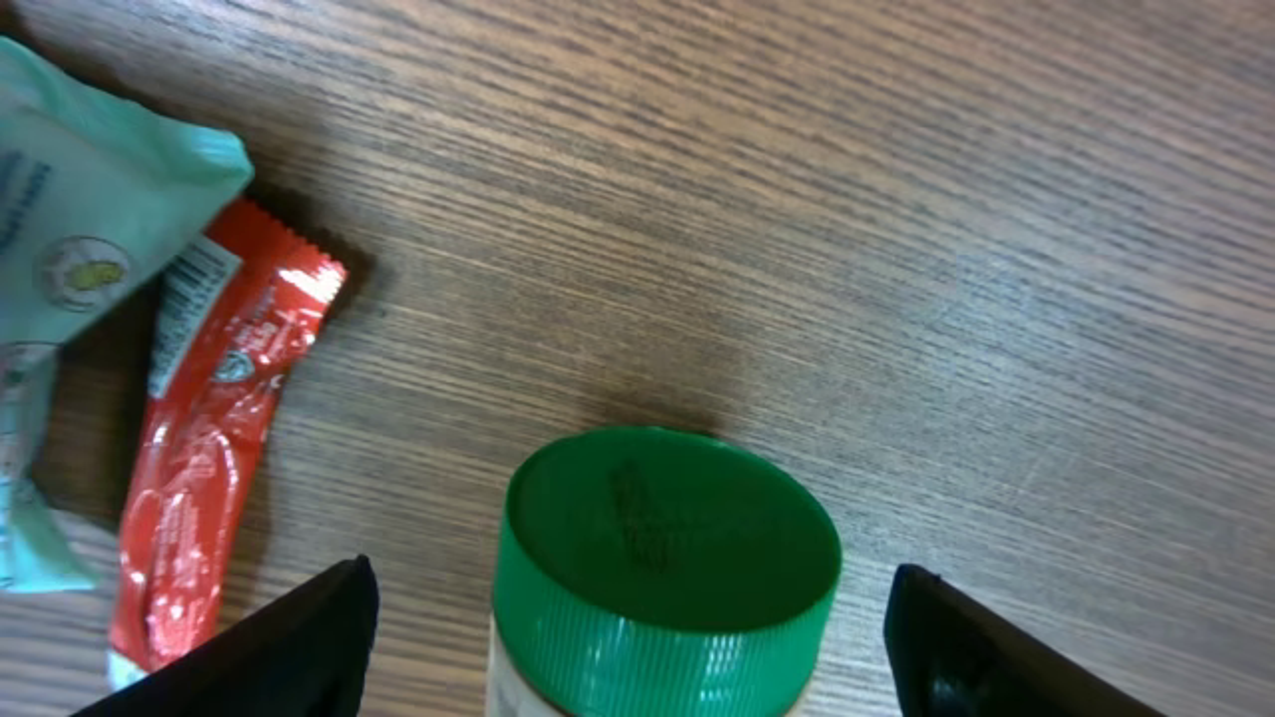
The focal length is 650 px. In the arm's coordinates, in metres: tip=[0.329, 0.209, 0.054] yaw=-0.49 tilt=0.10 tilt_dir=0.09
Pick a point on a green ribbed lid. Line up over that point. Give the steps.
Green ribbed lid: at (670, 558)
Going straight down, the gripper lands at: (622, 526)
Error right in the image ≈ 0.008 m
Error up in the image ≈ -0.006 m
Image right, in the arm's axes = (cos(yaw), sin(yaw)) = (cos(-0.49), sin(-0.49)) = (0.882, -0.471)
Image up, in the arm's axes = (-sin(yaw), cos(yaw)) = (0.471, 0.882)
Move = error right × image right + error up × image up = 0.008 × (0.882, -0.471) + (-0.006) × (0.471, 0.882) = (0.004, -0.009) m
New position = tip + move = (0.329, 0.209) + (0.004, -0.009) = (0.333, 0.200) m
Length of the move = √(0.004² + (-0.009)²) = 0.010 m
Lined up to begin with (within 0.02 m)? 0.010 < 0.02, so yes
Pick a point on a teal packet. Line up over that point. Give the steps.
Teal packet: at (122, 178)
Going straight down, the gripper lands at: (622, 526)
Error right in the image ≈ -0.081 m
Error up in the image ≈ 0.056 m
Image right, in the arm's axes = (cos(yaw), sin(yaw)) = (cos(-0.49), sin(-0.49)) = (0.882, -0.471)
Image up, in the arm's axes = (-sin(yaw), cos(yaw)) = (0.471, 0.882)
Move = error right × image right + error up × image up = -0.081 × (0.882, -0.471) + 0.056 × (0.471, 0.882) = (-0.045, 0.088) m
New position = tip + move = (0.329, 0.209) + (-0.045, 0.088) = (0.284, 0.297) m
Length of the move = √((-0.045)² + 0.088²) = 0.099 m
Lined up to begin with (within 0.02 m)? 0.099 ≥ 0.02, so no
